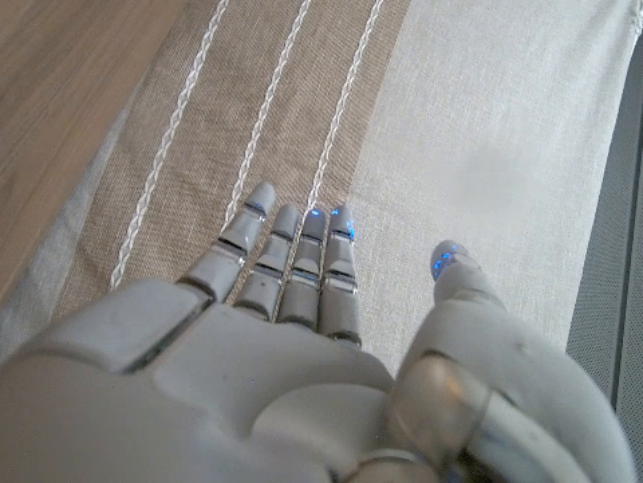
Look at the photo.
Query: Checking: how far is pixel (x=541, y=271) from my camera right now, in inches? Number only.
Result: 20.7
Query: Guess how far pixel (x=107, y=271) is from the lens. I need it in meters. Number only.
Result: 0.360
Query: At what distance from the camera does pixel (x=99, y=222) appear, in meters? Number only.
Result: 0.366
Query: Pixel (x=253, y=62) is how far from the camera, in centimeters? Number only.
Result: 44.4
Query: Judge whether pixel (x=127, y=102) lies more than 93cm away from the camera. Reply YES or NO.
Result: NO.
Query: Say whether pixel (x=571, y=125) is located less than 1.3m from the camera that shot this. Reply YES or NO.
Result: YES.
